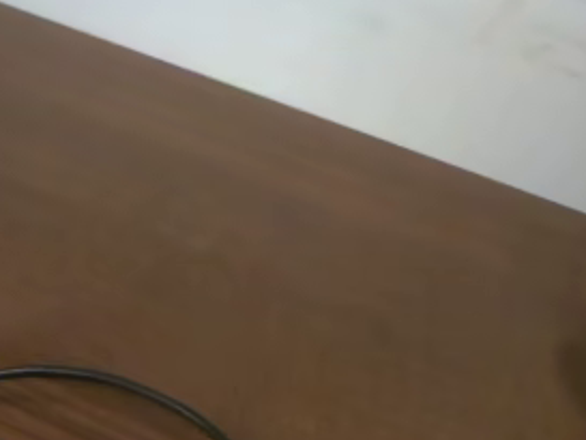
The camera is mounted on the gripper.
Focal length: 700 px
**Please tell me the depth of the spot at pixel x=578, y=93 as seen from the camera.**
About 22.4 inches.

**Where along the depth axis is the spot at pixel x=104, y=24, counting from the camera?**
Roughly 25.8 inches.

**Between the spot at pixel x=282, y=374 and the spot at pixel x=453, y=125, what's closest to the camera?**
The spot at pixel x=282, y=374 is closest.

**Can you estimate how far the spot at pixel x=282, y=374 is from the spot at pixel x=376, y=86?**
13.2 inches

